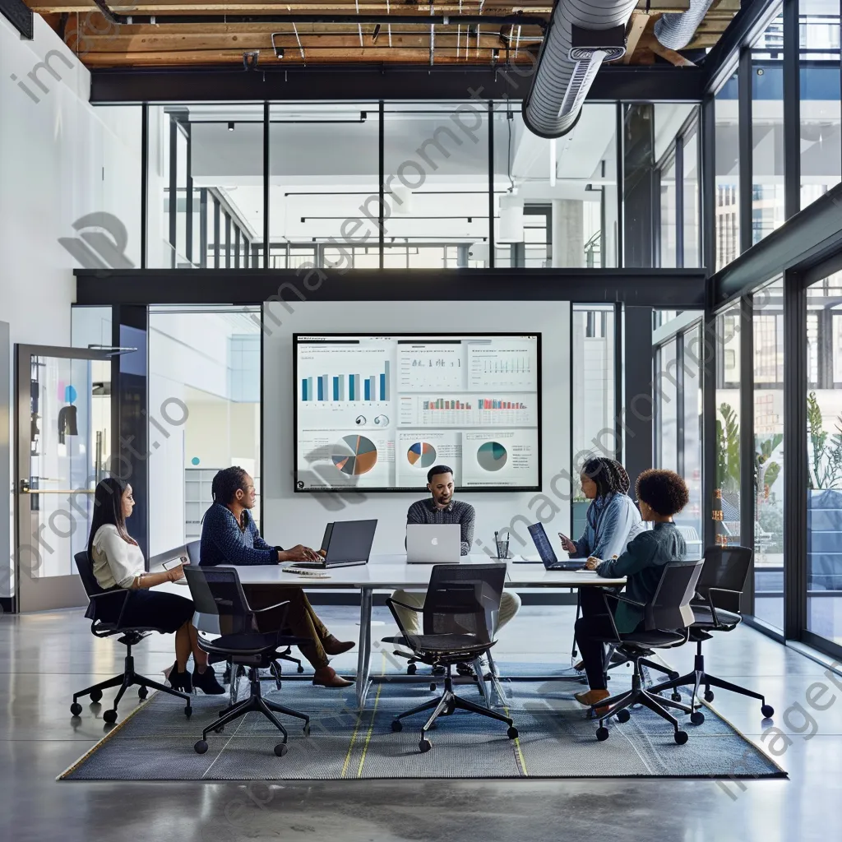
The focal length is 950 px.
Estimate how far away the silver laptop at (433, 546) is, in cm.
557.4
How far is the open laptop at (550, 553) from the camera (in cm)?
543.8
